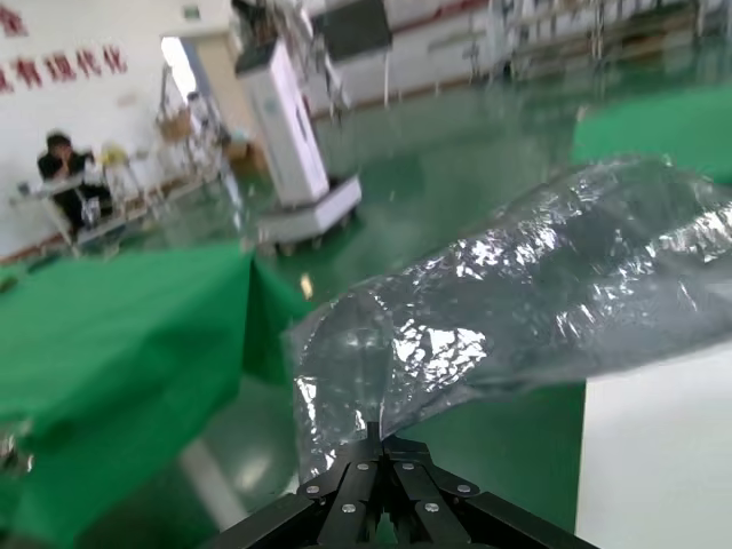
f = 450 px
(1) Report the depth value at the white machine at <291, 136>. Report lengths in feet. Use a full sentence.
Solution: Along the camera's viewing axis, the white machine at <291, 136> is 8.8 ft out.
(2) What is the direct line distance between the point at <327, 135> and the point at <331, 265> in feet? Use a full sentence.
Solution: The straight-line distance between the point at <327, 135> and the point at <331, 265> is 13.9 ft.
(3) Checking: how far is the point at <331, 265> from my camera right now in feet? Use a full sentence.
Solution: The camera is separated from the point at <331, 265> by 8.6 ft.
